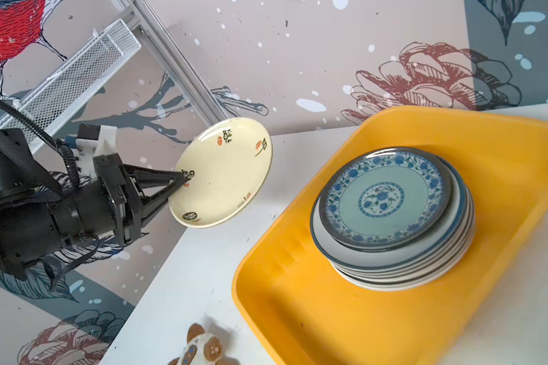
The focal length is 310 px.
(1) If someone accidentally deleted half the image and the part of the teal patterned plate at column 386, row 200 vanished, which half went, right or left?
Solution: right
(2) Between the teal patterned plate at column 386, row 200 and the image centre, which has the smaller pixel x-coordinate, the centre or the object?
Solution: the centre
